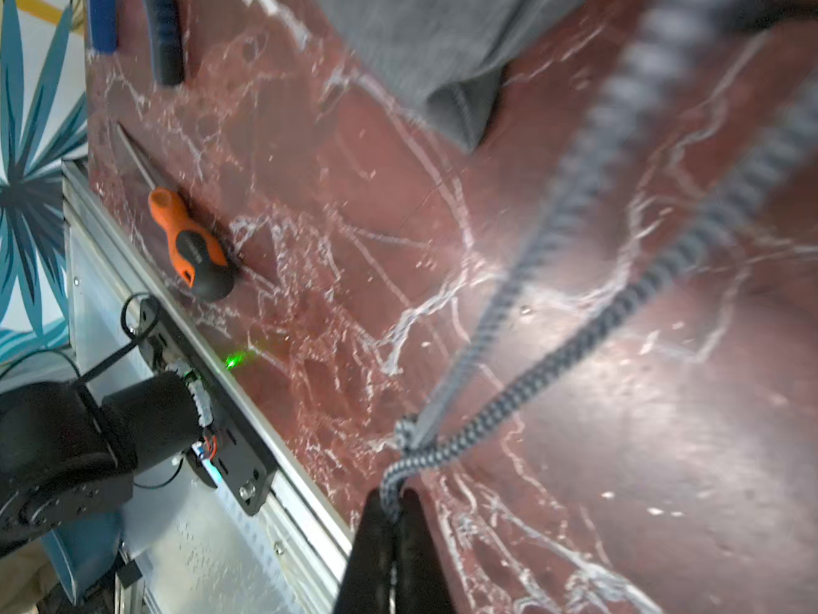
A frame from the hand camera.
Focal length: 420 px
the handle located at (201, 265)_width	2.8 centimeters.
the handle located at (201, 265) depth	26.9 centimeters.
